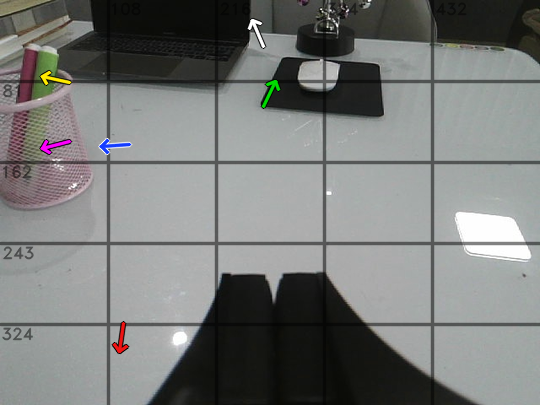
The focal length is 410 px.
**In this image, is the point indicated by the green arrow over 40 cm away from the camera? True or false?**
true

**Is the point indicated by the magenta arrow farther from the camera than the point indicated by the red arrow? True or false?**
true

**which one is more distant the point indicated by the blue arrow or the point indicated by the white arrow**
the point indicated by the white arrow

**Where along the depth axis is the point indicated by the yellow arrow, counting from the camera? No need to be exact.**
approx. 36 cm

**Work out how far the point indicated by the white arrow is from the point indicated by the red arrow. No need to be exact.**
approx. 83 cm

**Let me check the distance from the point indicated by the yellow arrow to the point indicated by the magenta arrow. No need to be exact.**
approx. 6 cm

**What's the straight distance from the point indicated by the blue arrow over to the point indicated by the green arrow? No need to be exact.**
approx. 28 cm

